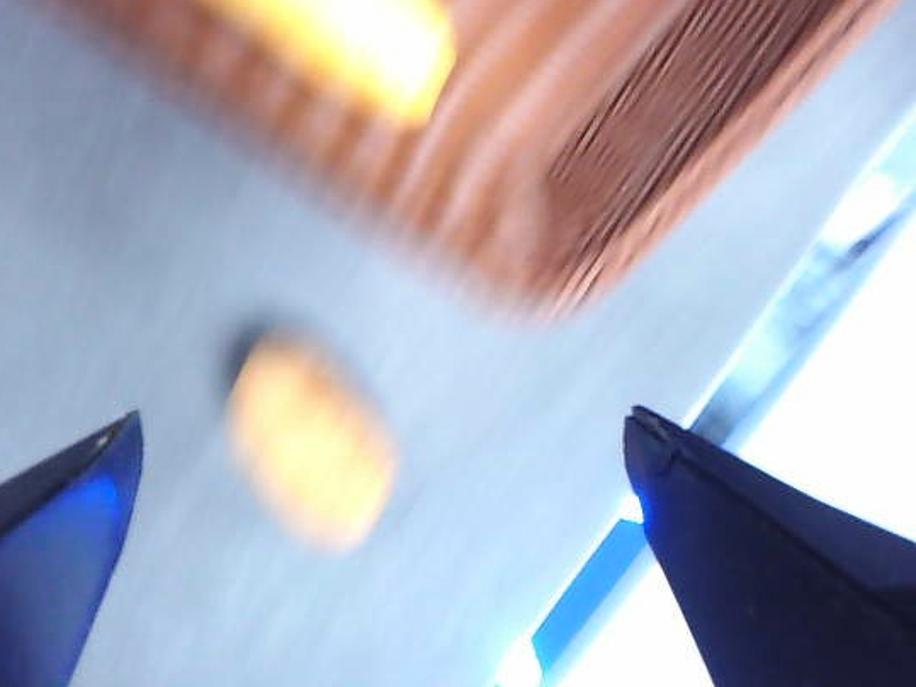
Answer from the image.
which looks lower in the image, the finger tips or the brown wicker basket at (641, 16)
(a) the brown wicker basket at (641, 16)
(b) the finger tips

(b)

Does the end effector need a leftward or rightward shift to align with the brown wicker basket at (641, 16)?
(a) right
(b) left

(a)

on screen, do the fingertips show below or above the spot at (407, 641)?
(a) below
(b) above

(b)

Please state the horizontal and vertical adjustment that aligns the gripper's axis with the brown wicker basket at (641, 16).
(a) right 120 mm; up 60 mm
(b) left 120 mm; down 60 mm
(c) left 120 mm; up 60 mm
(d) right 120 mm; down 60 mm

(a)

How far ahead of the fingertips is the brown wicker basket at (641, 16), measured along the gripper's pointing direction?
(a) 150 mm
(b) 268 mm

(b)

